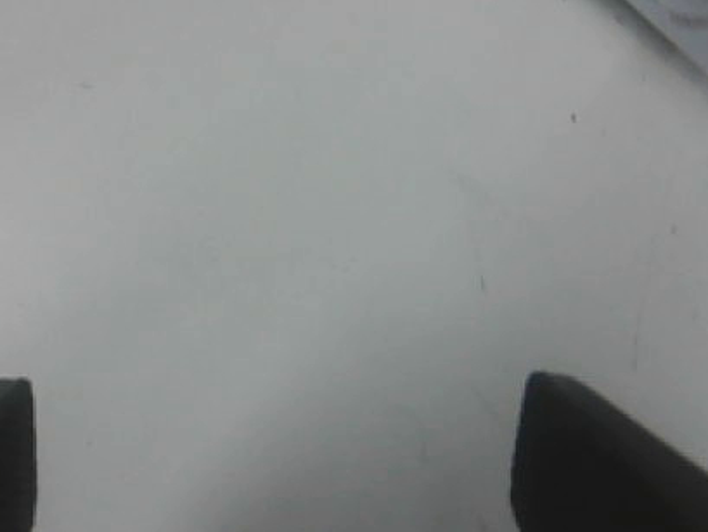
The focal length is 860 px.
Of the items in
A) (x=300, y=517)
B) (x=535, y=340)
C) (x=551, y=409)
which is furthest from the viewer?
(x=535, y=340)

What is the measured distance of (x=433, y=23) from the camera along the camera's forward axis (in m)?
0.325

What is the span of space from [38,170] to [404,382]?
144 mm

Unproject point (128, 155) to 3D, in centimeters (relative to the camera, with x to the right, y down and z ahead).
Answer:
(-7.8, -3.8, 29.3)

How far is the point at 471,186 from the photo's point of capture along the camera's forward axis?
317 mm

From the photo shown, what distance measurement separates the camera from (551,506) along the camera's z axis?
0.114 meters

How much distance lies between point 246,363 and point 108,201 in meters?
0.073

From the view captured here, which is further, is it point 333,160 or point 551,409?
point 333,160

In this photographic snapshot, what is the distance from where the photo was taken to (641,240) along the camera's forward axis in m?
0.326

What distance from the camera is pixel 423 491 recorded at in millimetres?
296

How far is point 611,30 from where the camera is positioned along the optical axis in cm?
33.9

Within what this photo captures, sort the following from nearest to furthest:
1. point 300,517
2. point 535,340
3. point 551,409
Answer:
point 551,409
point 300,517
point 535,340

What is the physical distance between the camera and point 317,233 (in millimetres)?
303

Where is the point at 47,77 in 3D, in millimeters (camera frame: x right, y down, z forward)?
(-107, -66, 292)

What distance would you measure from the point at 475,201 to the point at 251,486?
12.6 centimetres

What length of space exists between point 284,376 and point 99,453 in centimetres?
6.5

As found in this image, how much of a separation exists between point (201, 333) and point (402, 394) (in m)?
0.071

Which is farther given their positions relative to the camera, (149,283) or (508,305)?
(508,305)

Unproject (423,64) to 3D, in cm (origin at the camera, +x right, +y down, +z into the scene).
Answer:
(2.6, -7.5, 32.1)

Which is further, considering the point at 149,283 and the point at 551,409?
the point at 149,283

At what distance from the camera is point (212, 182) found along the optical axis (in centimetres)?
29.8

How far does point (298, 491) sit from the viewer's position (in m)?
0.288
